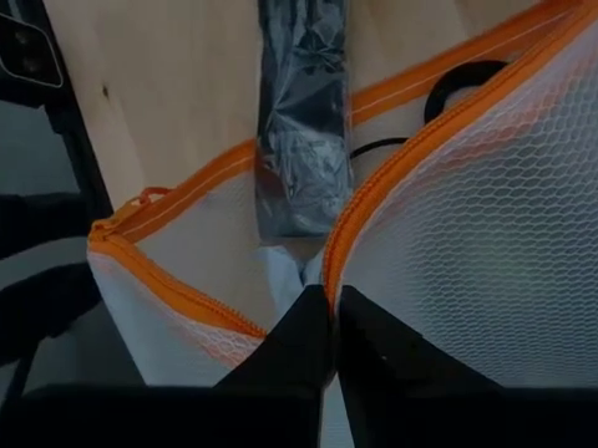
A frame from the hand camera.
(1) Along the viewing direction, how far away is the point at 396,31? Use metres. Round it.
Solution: 0.23 metres
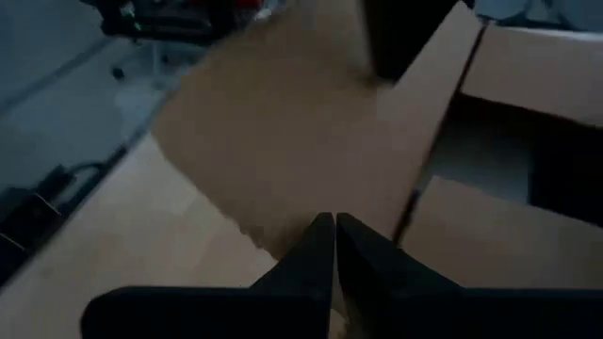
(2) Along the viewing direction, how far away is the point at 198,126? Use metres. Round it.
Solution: 0.13 metres
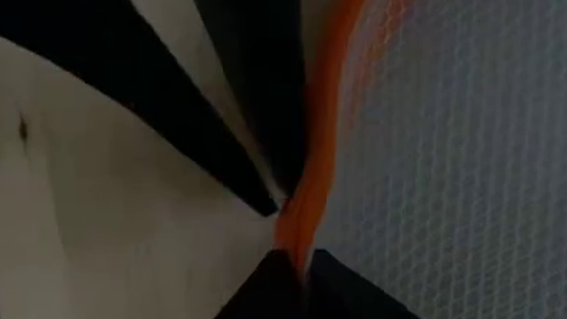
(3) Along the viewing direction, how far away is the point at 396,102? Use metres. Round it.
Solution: 0.12 metres
